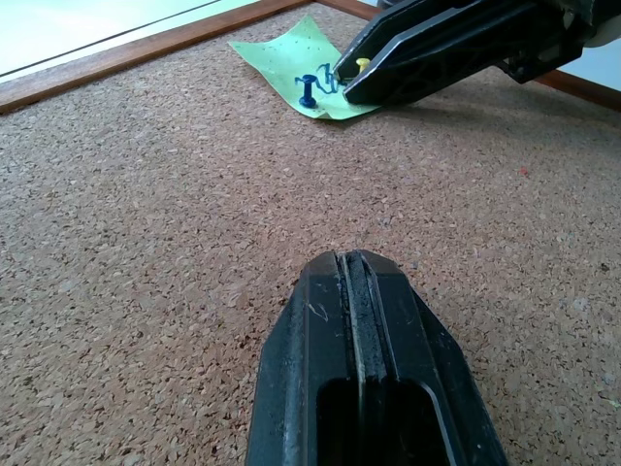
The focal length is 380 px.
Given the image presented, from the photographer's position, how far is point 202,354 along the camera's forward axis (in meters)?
0.092

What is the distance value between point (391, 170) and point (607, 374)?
8.9 centimetres

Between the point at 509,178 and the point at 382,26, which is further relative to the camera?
the point at 382,26

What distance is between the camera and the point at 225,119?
0.514 feet

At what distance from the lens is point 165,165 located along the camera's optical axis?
0.135 meters

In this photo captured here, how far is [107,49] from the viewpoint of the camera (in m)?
0.183

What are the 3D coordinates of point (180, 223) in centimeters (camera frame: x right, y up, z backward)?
(-4.0, 0.4, -11.9)

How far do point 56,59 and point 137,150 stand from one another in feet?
0.275

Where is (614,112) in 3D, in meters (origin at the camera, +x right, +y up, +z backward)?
(0.152, 0.062, -0.187)

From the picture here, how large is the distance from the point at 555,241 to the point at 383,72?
9.2cm

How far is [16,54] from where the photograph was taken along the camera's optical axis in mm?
175

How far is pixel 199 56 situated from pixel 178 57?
1.0 centimetres

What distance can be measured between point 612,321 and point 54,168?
0.183 meters

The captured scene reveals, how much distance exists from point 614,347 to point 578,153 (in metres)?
0.094

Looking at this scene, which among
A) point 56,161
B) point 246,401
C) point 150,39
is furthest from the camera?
point 150,39

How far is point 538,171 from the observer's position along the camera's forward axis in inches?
5.95

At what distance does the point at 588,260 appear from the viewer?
0.122 meters

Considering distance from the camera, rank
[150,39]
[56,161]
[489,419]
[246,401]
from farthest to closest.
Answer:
[150,39] > [56,161] > [246,401] > [489,419]

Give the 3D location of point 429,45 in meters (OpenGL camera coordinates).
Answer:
(0.047, 0.076, -0.150)

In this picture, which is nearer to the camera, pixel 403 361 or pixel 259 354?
pixel 403 361

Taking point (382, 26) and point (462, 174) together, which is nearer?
point (462, 174)

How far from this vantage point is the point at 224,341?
95mm

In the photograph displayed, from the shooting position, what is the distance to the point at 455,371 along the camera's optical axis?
6.4 cm
